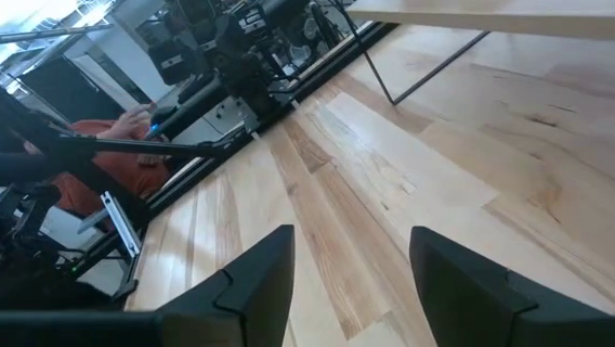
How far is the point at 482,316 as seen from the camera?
65 mm

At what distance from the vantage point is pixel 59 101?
2.521 metres

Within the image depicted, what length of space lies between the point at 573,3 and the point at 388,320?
0.230 meters

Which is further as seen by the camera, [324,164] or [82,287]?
[82,287]

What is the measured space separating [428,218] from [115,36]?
14.119 ft

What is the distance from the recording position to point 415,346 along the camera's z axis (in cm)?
23.9

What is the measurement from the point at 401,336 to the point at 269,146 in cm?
48.0

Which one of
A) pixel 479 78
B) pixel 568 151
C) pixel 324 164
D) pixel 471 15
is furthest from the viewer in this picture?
pixel 324 164

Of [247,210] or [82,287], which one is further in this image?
[82,287]

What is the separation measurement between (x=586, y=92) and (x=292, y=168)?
376mm

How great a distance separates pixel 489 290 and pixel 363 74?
636mm

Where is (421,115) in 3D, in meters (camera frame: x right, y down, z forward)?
(0.146, -0.074, 0.442)

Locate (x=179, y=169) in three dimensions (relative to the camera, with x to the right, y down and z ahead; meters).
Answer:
(-0.311, -0.008, 0.862)

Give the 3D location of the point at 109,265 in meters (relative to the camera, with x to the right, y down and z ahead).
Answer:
(-0.411, 0.191, 0.737)

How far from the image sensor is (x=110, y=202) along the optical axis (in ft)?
2.363

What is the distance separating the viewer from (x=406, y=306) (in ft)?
0.873

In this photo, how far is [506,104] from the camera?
0.362m

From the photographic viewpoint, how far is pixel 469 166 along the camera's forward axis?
0.331 m

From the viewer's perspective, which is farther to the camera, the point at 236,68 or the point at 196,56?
the point at 236,68

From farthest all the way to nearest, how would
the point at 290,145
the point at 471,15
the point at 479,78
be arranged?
1. the point at 290,145
2. the point at 479,78
3. the point at 471,15

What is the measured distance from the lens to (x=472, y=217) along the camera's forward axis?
288 mm

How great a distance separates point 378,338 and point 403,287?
0.147 ft

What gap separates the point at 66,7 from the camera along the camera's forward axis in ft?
11.908
